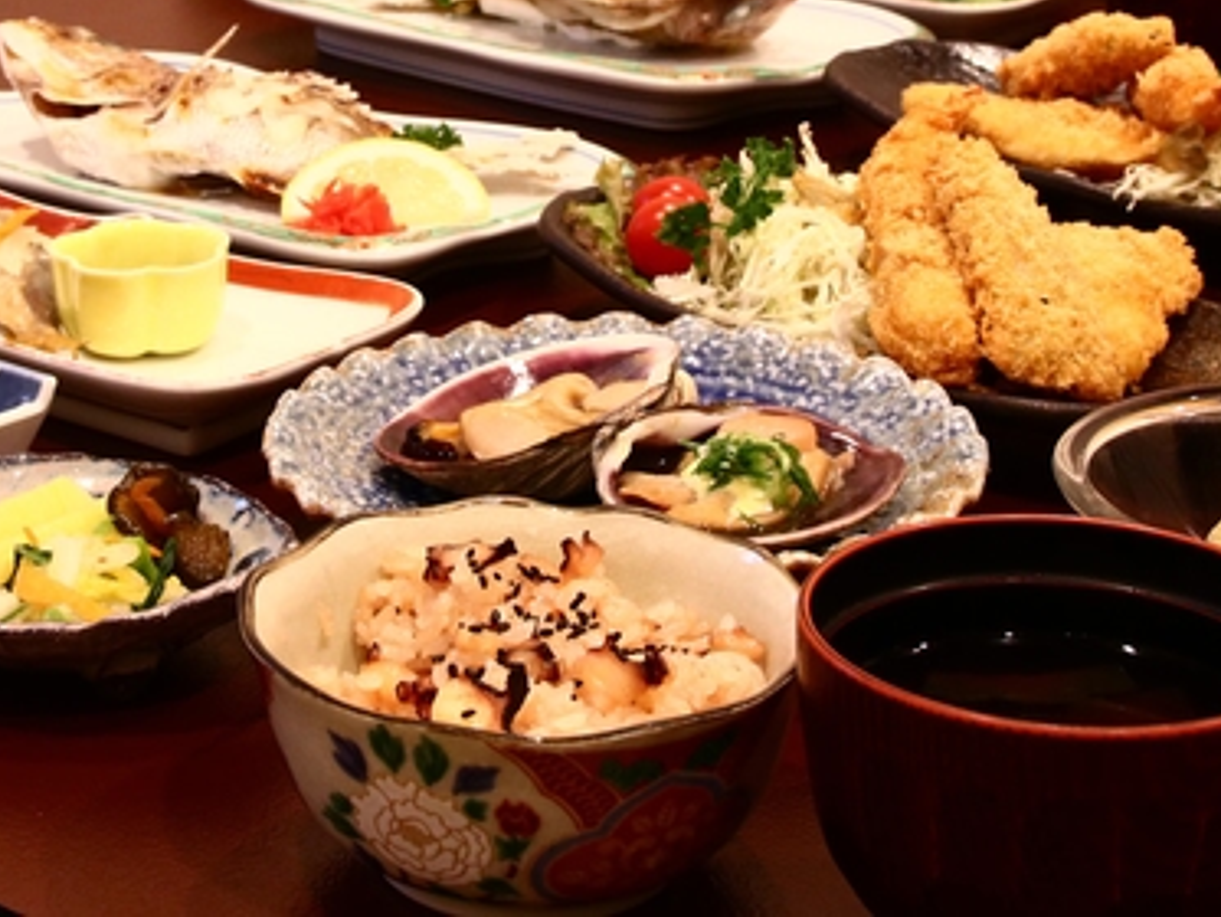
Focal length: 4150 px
Q1. Estimate how far the small pickle dish near (70, 561) lies from the blue and white patterned plate near (715, 365) in the physical scene. In centimetres, please. Use a full sentence.
A1. The distance of the blue and white patterned plate near (715, 365) from the small pickle dish near (70, 561) is about 19.3 centimeters.

Q2. In terms of depth, which comes first from the camera: the rectangular white plate near (240, 214) or the blue and white patterned plate near (715, 365)? Use a full sentence.
A2. In the comparison between the rectangular white plate near (240, 214) and the blue and white patterned plate near (715, 365), the closer to the camera is the blue and white patterned plate.

Q3. Now determine: the surface at (1091, 93) or the small pickle dish near (70, 561), which is farther from the camera? Use a full sentence.
A3. Out of the surface at (1091, 93) and the small pickle dish near (70, 561), the one further from the camera is the surface at (1091, 93).

Q4. Distance of the red rimmed plate near (93, 384) relative to the rectangular white plate near (240, 214), in centimetres? Use a full sentence.
A4. As the crow flies, the rectangular white plate near (240, 214) to the red rimmed plate near (93, 384) is 16.2 centimeters.

Q5. Okay, the surface at (1114, 142) versus the surface at (198, 404): which one's closer to the camera? Use a full sentence.
A5. Between the surface at (1114, 142) and the surface at (198, 404), the one more in the foreground is the surface at (198, 404).

Q6. How far away from the viewer does the red rimmed plate near (93, 384) sit, in centimetres? Use a full sentence.
A6. Seen from the camera, the red rimmed plate near (93, 384) lies at a depth of 108.5 centimeters.

